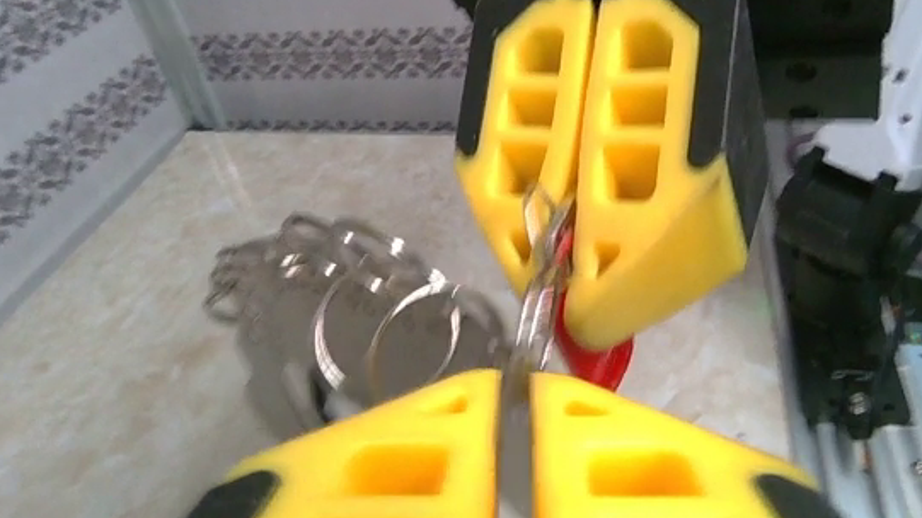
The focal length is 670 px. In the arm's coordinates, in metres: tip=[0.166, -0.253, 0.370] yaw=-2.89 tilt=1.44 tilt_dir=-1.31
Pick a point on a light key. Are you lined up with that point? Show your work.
Light key: pixel (535, 321)
Spot straight below the gripper: below the image
Gap right in the image: about 0.002 m
Gap up in the image: about 0.020 m
Image right, in the arm's axes = (cos(yaw), sin(yaw)) = (cos(-2.89), sin(-2.89)) = (-0.969, -0.249)
Image up, in the arm's axes = (-sin(yaw), cos(yaw)) = (0.249, -0.969)
Move = gap right * image right + gap up * image up = 0.002 * (-0.969, -0.249) + 0.020 * (0.249, -0.969) = (0.003, -0.020) m
Target = tip + move = (0.166, -0.253) + (0.003, -0.020) = (0.169, -0.273) m
Distance to move = sqrt(0.003^2 + (-0.020)^2) = 0.02022 m
Lined up (within 0.02 m)? 0.02022 >= 0.02, so no
